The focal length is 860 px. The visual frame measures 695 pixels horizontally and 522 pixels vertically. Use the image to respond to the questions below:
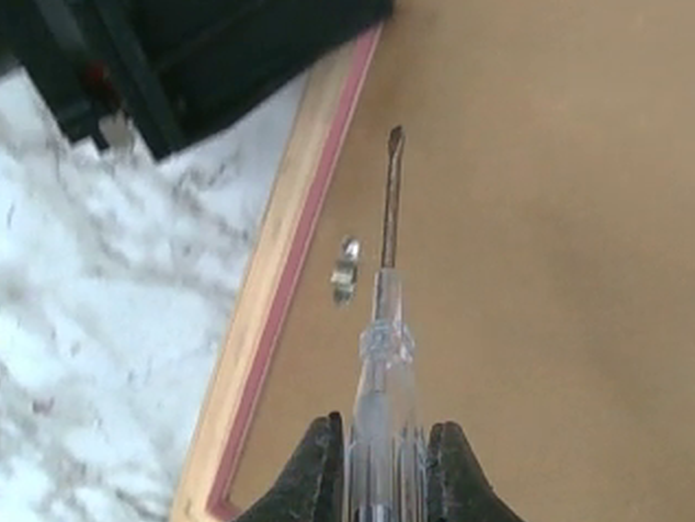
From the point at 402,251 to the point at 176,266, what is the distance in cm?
10.8

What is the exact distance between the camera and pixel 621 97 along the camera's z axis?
24.7 centimetres

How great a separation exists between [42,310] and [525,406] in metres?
0.23

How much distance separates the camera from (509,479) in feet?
0.86

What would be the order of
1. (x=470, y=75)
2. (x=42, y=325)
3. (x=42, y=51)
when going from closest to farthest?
(x=42, y=51) → (x=470, y=75) → (x=42, y=325)

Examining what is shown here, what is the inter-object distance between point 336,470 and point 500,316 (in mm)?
156

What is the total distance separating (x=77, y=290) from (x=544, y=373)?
0.700ft

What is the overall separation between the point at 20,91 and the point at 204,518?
0.21 m

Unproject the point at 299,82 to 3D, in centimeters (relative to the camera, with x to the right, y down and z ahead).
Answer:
(-1.7, -6.4, 32.1)

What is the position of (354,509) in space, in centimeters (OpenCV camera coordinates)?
(0.1, 3.3, 11.3)

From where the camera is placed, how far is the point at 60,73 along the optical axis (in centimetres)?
22.6

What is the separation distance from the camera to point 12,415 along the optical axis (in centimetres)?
40.0

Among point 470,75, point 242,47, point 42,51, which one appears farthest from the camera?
point 470,75

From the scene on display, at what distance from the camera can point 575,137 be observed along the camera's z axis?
0.833 ft

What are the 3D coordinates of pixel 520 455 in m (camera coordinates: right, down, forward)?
(0.054, 0.060, 0.260)

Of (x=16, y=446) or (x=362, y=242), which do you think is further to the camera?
(x=16, y=446)

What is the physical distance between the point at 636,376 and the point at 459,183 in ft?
0.27

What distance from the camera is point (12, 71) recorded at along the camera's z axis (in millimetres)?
239

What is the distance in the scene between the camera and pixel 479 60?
27.1 cm

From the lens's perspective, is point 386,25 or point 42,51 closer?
point 42,51

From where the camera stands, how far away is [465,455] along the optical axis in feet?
0.40

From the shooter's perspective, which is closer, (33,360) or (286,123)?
(286,123)

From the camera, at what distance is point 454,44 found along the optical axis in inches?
10.85
